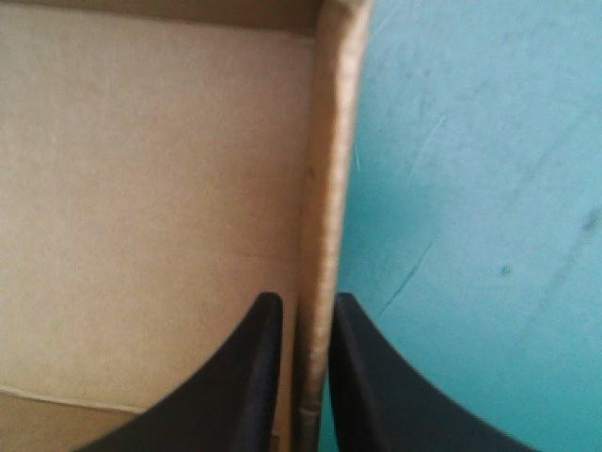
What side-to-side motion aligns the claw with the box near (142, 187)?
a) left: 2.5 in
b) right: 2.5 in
a
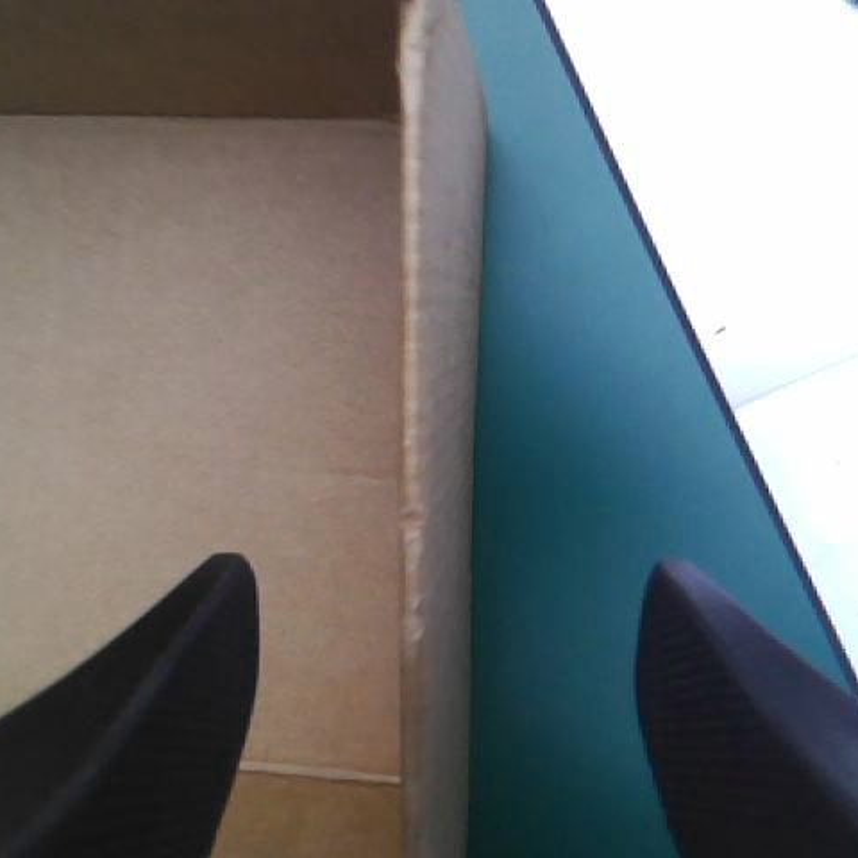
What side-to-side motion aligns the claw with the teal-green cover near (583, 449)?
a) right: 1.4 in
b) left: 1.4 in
a
